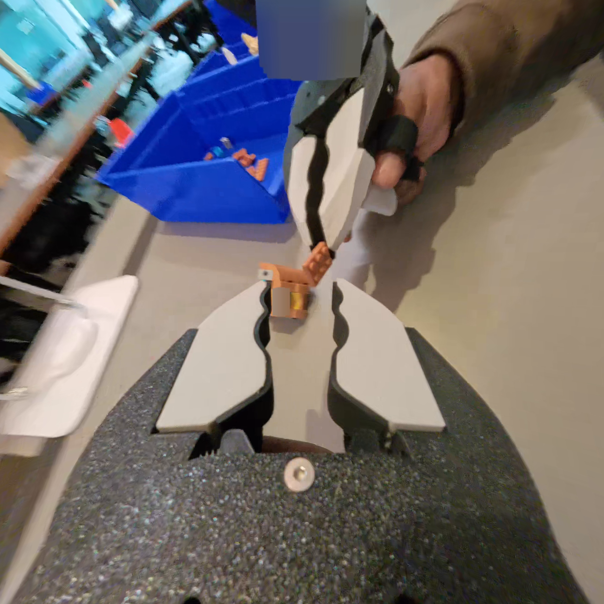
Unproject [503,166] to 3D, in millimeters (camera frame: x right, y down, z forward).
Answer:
(192, -129, 241)

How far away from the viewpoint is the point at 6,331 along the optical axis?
1387mm

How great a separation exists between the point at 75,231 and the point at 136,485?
2.38m

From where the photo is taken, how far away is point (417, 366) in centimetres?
7.8

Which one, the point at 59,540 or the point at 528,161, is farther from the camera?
the point at 528,161

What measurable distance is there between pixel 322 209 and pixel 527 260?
172 mm

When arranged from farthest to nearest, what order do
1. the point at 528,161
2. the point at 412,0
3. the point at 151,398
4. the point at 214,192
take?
the point at 412,0 > the point at 214,192 > the point at 528,161 > the point at 151,398

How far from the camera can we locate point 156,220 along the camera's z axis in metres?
0.47

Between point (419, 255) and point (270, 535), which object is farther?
point (419, 255)

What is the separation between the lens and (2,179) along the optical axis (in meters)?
1.35

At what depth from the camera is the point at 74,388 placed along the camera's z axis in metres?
0.33

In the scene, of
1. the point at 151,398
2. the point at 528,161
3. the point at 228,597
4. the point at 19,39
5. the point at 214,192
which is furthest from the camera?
the point at 19,39

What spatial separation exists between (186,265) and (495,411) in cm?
37.6

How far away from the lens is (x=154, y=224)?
46.3 centimetres

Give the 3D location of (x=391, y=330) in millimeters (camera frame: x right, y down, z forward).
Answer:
(32, 10, 92)

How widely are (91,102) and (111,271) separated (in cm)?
242.8

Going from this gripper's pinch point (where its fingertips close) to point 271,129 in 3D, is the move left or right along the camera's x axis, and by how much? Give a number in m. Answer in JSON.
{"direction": "left", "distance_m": 0.050}

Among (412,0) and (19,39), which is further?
(19,39)

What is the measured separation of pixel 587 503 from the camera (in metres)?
0.13

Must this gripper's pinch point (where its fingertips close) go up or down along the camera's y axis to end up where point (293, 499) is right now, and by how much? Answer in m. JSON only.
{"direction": "down", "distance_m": 0.045}

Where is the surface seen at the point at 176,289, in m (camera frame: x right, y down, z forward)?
(-0.173, -0.018, 0.350)

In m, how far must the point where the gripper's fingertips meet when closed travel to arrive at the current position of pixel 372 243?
0.15

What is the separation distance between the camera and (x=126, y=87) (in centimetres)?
213.4

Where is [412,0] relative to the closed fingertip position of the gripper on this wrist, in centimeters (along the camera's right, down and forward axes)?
(21.0, -56.1, 33.5)

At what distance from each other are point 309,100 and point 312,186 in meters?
0.07

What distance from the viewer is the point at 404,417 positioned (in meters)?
0.06

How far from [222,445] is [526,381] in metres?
0.20
